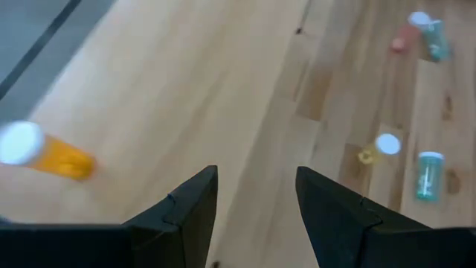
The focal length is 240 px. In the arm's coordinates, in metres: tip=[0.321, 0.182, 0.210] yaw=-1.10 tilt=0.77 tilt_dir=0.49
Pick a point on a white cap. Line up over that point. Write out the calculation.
White cap: pixel (22, 136)
Spot straight below the gripper: (251, 220)
Error right in the image ≈ -0.138 m
Error up in the image ≈ 0.029 m
Image right, in the arm's axes = (cos(yaw), sin(yaw)) = (cos(-1.10), sin(-1.10)) = (0.454, -0.891)
Image up, in the arm's axes = (-sin(yaw), cos(yaw)) = (0.891, 0.454)
Move = error right × image right + error up × image up = -0.138 × (0.454, -0.891) + 0.029 × (0.891, 0.454) = (-0.037, 0.136) m
Goal = tip + move = (0.321, 0.182) + (-0.037, 0.136) = (0.284, 0.318) m
Length of the move = √((-0.037)² + 0.136²) = 0.141 m
Lined up already (within 0.02 m)? 0.141 ≥ 0.02, so no
